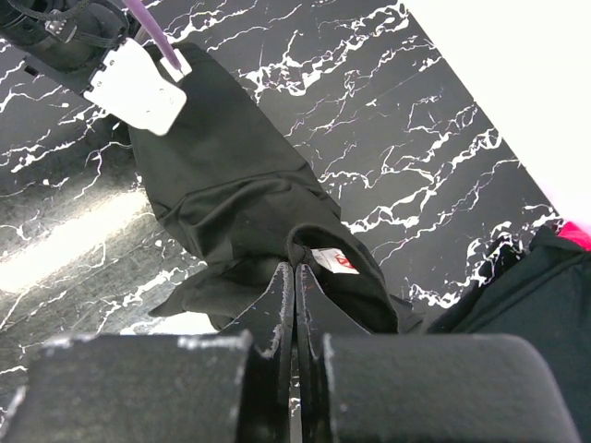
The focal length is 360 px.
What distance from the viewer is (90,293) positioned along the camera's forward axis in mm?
378

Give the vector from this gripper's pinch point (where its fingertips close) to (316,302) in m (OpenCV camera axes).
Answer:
(0.007, 0.002, -0.048)

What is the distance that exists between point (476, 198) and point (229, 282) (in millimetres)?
331

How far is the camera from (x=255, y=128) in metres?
0.430

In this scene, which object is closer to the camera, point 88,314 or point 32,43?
point 32,43

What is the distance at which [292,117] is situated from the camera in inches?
17.47

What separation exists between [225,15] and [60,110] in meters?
0.227

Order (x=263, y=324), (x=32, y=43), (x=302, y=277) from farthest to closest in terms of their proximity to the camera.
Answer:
(x=32, y=43) → (x=302, y=277) → (x=263, y=324)

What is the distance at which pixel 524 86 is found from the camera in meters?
0.423

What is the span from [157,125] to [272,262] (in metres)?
0.165

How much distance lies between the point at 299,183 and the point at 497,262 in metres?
0.273

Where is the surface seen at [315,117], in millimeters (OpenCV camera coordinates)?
(20, -134, 449)

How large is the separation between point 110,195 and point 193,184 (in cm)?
9.1

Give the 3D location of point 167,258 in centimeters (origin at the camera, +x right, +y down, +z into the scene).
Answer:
(-14.4, 3.7, 39.6)

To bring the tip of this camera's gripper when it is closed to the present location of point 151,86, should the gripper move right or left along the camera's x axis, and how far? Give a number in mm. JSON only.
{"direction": "left", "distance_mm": 112}

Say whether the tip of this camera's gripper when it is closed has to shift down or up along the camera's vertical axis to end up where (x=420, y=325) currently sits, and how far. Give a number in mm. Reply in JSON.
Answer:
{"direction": "down", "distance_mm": 100}

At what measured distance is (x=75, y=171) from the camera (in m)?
0.394

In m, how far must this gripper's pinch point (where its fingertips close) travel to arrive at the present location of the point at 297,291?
0.036

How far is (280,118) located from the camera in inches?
17.37

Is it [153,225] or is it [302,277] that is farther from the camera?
[153,225]

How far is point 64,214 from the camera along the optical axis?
0.386 m

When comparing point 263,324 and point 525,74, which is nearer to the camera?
point 263,324

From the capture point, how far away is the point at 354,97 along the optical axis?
462 mm

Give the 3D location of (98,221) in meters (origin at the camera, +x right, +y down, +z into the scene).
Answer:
(-0.218, -0.005, 0.390)

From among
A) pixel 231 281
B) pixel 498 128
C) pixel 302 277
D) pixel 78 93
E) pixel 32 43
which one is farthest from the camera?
pixel 498 128

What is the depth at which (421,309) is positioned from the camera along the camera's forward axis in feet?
1.424

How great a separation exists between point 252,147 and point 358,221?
0.507 ft
